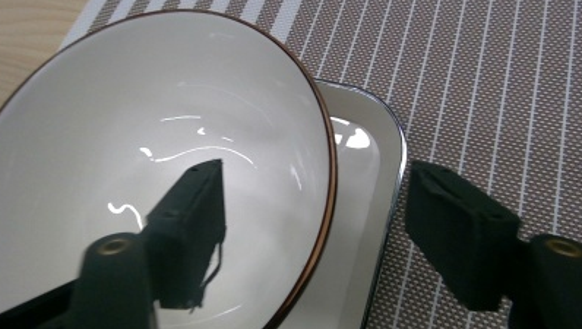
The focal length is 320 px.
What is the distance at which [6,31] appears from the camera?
0.730ft

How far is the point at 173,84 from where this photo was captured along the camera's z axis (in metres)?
0.12

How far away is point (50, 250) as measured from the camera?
114 mm

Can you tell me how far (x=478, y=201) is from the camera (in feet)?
0.24

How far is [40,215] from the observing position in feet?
0.37

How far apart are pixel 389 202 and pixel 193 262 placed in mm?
92

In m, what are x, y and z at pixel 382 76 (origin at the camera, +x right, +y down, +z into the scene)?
(0.047, -0.045, 0.164)

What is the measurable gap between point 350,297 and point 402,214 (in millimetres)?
42

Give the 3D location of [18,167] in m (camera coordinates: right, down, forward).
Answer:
(-0.093, 0.001, 0.107)

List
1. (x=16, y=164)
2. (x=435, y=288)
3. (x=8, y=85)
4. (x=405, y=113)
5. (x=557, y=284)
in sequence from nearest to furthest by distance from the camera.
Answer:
1. (x=557, y=284)
2. (x=16, y=164)
3. (x=435, y=288)
4. (x=405, y=113)
5. (x=8, y=85)

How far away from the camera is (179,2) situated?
0.20m

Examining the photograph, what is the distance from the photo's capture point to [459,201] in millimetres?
75

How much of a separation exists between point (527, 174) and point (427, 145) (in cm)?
4.2

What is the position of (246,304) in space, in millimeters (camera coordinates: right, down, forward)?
(-19, 60, 137)

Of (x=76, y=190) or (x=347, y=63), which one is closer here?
(x=76, y=190)

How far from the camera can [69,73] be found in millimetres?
110

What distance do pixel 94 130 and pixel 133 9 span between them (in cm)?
12.9

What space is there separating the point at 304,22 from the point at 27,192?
0.15 meters

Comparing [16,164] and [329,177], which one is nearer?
[329,177]

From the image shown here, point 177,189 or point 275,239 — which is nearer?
point 177,189

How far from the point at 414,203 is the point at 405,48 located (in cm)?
10.6

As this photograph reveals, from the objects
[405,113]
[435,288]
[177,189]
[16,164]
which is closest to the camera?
[177,189]

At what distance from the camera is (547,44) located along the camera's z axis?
156 millimetres
